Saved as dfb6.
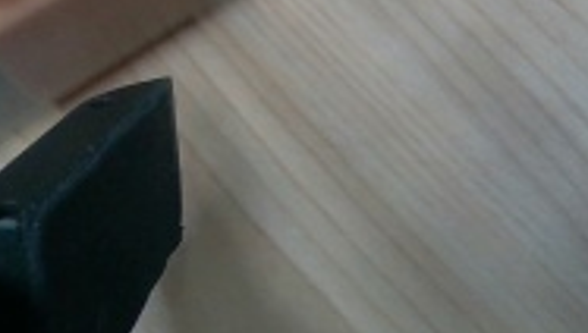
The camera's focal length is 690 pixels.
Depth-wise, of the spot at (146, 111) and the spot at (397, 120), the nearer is the spot at (146, 111).
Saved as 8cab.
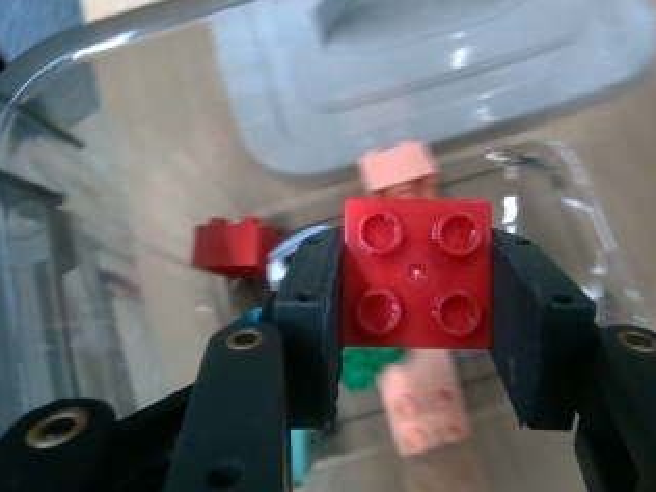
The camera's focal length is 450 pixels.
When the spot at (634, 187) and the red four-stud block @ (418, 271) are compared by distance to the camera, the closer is the red four-stud block @ (418, 271).
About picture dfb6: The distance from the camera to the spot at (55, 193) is 0.068 m.
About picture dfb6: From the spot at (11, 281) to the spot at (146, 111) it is 0.026 m.
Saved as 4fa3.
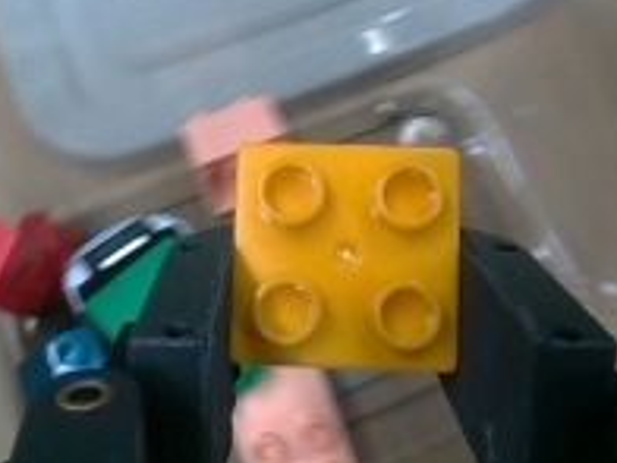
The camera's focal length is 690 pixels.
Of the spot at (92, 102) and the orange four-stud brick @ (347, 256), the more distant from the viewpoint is the spot at (92, 102).
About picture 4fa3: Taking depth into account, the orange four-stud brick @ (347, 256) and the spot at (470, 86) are 0.197 m apart.
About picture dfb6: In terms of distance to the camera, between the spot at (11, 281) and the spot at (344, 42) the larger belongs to the spot at (344, 42).
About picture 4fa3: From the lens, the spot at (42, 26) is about 0.277 m away.
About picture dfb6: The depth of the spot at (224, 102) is 0.116 m.
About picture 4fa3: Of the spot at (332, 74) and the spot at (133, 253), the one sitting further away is the spot at (332, 74).
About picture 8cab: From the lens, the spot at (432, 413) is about 0.187 m away.
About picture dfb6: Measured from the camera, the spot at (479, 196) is 0.103 m away.
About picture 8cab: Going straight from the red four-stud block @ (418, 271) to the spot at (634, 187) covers 0.193 m.
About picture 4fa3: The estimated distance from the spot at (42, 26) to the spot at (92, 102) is 0.042 m.
